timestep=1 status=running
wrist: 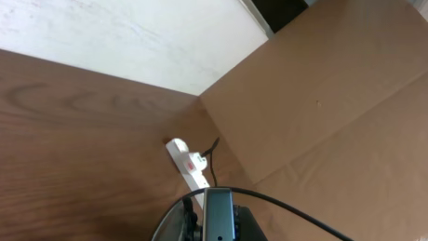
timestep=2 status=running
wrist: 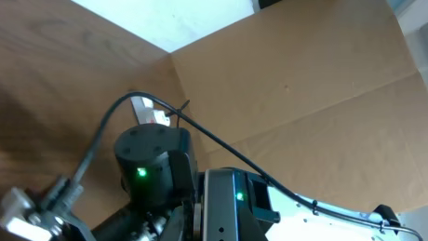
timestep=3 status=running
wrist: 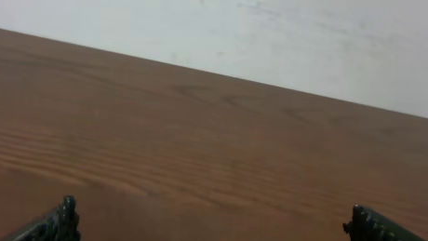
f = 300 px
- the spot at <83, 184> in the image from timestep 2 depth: 48.1 cm
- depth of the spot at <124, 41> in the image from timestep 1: 67.7 cm
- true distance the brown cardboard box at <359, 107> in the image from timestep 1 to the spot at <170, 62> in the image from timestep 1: 61.3 cm
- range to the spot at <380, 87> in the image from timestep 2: 97.1 cm
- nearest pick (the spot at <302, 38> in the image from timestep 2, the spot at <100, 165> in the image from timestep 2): The spot at <100, 165> in the image from timestep 2
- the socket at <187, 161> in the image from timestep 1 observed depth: 74.7 cm
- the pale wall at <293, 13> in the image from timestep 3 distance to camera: 56.7 cm
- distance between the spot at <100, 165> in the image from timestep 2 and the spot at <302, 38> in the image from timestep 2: 79.1 cm
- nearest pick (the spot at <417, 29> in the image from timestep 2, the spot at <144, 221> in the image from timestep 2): The spot at <144, 221> in the image from timestep 2
